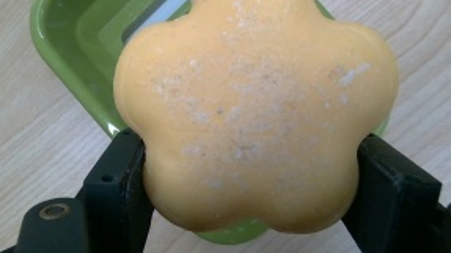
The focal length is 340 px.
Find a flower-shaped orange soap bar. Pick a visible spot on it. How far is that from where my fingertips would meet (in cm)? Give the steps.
Where the fingertips would meet: pixel (238, 167), depth ≈ 11.4 cm
Flower-shaped orange soap bar: pixel (256, 84), depth ≈ 6.9 cm
Forward = object depth - fingertip depth = 6.9 - 11.4 = -4.5 cm
Right of the fingertips ≈ 0.0 cm
Down from the fingertips ≈ -2.0 cm
Total distance = √(forward² + right² + down²) = √((-4.5)² + 0.0² + (-2.0)²) = 4.9 cm
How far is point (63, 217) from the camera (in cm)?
6.7
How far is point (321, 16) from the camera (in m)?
0.072
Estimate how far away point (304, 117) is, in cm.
7.0
